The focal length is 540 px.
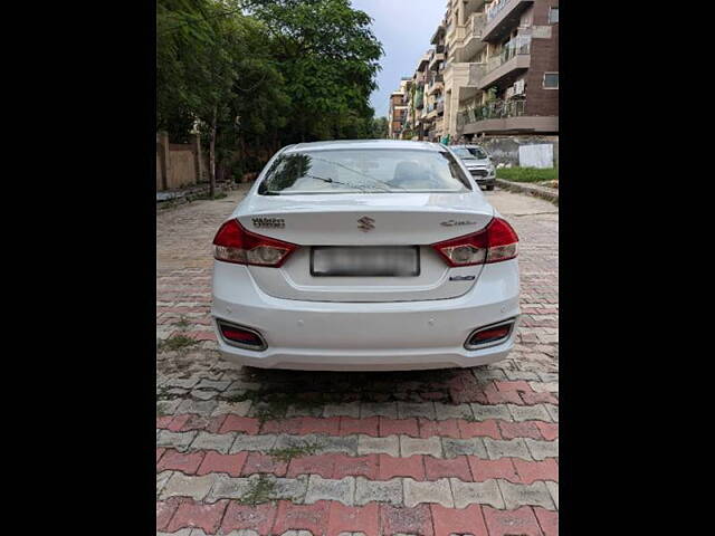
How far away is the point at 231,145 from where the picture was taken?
22.5 metres

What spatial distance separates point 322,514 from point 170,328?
2.83 meters

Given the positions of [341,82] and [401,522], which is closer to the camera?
[401,522]

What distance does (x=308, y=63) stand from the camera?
2366cm

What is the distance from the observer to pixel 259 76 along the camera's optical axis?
1936 centimetres

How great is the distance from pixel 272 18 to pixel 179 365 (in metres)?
23.1

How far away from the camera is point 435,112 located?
62.9 metres

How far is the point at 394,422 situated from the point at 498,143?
98.4 feet

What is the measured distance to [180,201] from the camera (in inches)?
599

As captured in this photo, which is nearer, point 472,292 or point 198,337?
point 472,292

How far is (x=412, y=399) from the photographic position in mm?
3240

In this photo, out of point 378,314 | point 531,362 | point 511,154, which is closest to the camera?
point 378,314

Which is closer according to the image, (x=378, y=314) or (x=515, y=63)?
(x=378, y=314)

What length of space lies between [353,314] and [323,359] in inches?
11.2

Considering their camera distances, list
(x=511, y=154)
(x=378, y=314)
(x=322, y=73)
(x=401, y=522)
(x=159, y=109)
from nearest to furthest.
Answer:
(x=401, y=522) → (x=378, y=314) → (x=159, y=109) → (x=322, y=73) → (x=511, y=154)

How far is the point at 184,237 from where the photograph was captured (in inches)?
383

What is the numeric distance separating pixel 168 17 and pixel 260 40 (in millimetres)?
17985

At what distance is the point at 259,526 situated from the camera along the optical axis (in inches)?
84.4

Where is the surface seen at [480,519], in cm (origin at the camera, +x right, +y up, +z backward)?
(50, -102, -217)

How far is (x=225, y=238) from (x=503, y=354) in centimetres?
162

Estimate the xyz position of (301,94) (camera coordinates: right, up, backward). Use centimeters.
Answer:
(-243, 747, -2312)

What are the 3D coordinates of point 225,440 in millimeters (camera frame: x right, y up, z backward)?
(-686, -895, -2787)

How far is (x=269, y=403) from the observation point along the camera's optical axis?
3.18 metres
